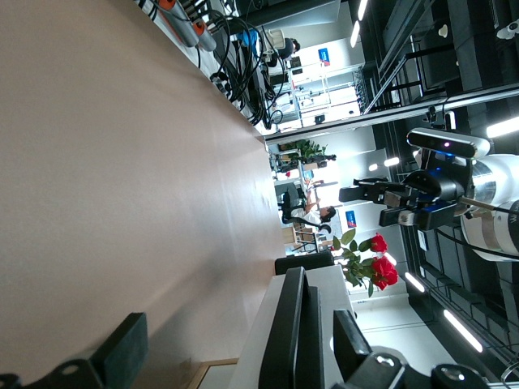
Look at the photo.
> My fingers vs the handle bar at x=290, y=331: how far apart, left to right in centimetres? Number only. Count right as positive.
+2.7
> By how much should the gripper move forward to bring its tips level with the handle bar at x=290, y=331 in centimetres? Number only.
1.8
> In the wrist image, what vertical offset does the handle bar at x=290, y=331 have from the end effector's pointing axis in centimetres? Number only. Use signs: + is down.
+1.8
